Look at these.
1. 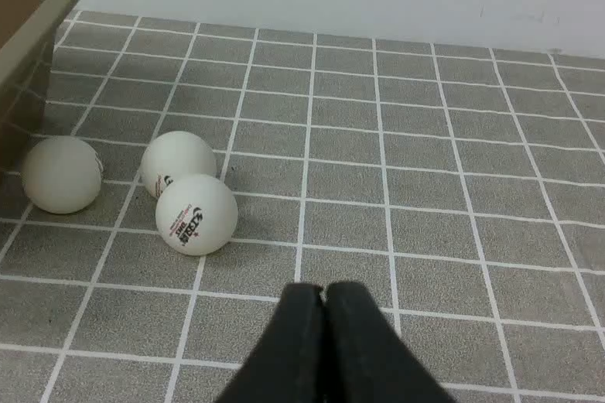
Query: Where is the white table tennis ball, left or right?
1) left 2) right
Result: 1)
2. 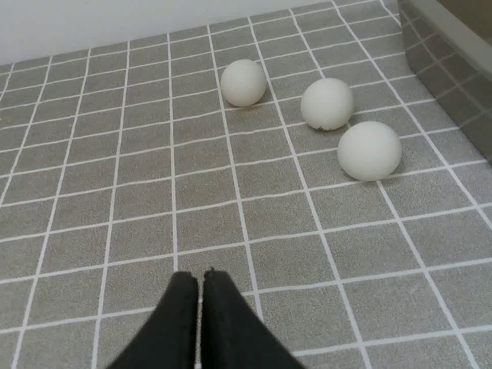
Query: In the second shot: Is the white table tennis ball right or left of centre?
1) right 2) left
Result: 1)
